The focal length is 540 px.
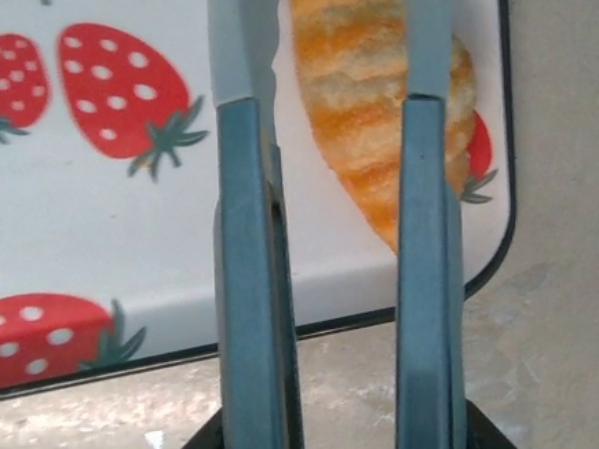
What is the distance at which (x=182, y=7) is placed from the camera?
21.8cm

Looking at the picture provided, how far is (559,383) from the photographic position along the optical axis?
28.4 centimetres

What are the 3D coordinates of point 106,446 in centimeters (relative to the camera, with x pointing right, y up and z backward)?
(-9.3, -10.7, -26.3)

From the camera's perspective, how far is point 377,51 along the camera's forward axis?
0.188 meters

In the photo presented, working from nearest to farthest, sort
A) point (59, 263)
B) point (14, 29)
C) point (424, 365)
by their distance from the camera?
point (424, 365)
point (14, 29)
point (59, 263)

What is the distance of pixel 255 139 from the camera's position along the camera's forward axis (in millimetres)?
85

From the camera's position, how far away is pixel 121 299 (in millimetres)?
244

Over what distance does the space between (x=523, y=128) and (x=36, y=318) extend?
0.774 ft

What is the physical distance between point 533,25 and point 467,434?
216 millimetres

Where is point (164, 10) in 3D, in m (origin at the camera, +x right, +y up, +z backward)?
(-0.053, 0.084, -0.218)

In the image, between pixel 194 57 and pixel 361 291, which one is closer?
pixel 194 57

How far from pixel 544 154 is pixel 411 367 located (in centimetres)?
20.9

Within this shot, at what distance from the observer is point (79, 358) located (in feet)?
0.785

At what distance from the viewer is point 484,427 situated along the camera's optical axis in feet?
0.248

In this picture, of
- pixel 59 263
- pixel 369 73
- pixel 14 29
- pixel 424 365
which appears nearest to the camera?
pixel 424 365

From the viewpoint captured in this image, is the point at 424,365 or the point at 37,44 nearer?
the point at 424,365

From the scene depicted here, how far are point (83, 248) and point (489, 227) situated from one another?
0.182 m

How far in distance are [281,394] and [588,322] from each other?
257mm

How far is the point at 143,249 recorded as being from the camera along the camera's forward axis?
240 millimetres

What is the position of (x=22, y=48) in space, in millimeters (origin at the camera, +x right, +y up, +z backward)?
(-106, 67, -217)

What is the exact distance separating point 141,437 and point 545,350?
8.36 inches

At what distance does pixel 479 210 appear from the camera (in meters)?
0.249

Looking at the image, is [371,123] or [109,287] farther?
[109,287]
